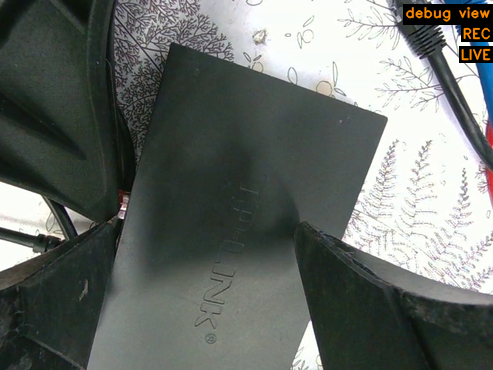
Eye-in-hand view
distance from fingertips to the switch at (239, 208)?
Roughly 1.8 centimetres

